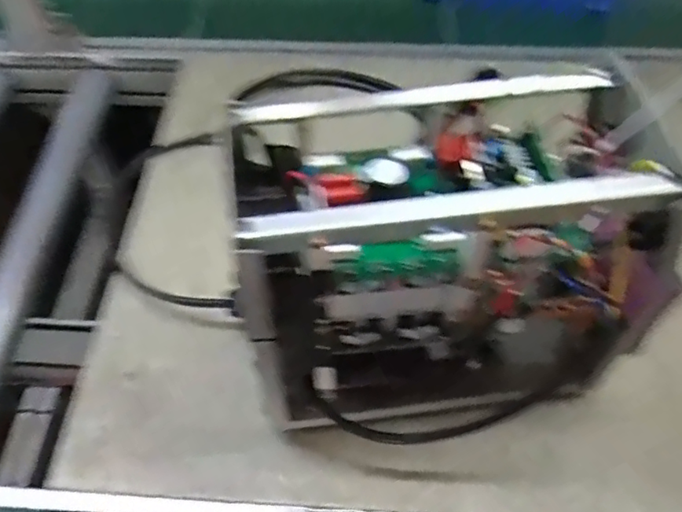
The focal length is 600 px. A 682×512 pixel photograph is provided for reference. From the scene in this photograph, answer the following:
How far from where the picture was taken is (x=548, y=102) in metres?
0.429

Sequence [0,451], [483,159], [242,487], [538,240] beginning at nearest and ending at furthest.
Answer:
[538,240], [483,159], [242,487], [0,451]

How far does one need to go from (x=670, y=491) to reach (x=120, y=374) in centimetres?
50.8

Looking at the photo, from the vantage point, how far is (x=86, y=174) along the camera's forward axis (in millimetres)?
962

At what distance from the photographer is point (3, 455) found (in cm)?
77.2

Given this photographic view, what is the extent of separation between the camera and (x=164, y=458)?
0.499 m

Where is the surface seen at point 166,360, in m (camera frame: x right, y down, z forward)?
(-0.165, 0.101, 0.547)

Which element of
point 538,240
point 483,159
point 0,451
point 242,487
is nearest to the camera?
point 538,240

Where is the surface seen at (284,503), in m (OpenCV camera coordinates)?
(-0.048, 0.209, 0.471)

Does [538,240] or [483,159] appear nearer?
[538,240]

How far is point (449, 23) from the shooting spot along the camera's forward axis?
3.016 feet

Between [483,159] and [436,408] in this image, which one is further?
[436,408]

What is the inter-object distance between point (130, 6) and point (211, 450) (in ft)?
2.931

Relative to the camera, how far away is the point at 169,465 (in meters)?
0.493

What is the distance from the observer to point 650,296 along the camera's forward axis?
0.430 meters

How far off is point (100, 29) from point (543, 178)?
97.5 centimetres

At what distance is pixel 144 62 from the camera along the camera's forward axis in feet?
2.847

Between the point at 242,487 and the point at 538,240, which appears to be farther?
the point at 242,487

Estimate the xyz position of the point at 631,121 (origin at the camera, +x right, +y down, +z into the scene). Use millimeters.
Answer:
(182, -80, 396)

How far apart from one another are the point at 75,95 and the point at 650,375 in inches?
30.74

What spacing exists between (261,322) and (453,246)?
131mm

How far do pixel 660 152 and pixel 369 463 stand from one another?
0.310 meters

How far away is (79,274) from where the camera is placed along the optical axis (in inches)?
35.98
